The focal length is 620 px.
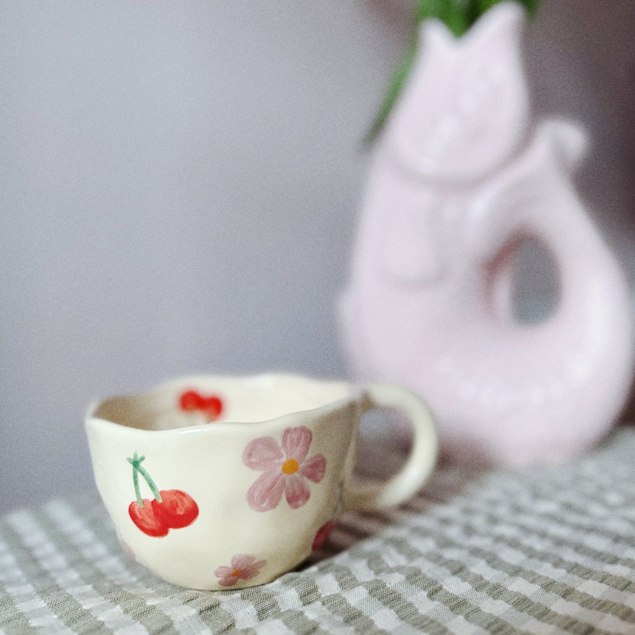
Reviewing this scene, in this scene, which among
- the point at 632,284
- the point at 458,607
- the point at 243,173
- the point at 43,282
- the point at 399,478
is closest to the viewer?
the point at 458,607

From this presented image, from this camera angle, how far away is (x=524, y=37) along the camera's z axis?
0.49 meters

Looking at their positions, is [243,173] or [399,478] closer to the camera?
[399,478]

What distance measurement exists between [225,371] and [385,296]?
17cm

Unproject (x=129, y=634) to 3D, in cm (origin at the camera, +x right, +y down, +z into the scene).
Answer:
(-8, 14, 27)

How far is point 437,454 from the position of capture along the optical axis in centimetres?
37

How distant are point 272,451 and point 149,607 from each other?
3.7 inches

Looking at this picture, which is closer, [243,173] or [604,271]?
[604,271]

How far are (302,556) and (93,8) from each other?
0.42m

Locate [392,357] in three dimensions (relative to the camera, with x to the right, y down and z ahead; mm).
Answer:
(61, 32, 503)

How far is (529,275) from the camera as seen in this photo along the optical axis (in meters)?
0.81

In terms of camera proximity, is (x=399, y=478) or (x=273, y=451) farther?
(x=399, y=478)

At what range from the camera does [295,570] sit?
0.33 m

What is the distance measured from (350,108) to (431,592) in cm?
49

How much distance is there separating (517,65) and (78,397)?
0.42m

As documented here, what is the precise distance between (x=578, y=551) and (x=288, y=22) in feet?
1.65

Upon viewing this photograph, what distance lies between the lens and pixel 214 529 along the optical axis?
0.28 meters

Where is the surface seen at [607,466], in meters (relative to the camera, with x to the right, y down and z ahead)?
(0.22, 0.11, 0.46)

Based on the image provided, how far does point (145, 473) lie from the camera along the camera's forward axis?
28 centimetres

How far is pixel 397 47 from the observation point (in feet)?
2.24

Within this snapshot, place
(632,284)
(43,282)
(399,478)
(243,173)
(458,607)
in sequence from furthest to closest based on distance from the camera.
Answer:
(632,284), (243,173), (43,282), (399,478), (458,607)

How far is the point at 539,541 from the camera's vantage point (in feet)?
1.14

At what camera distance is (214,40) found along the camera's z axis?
534 mm
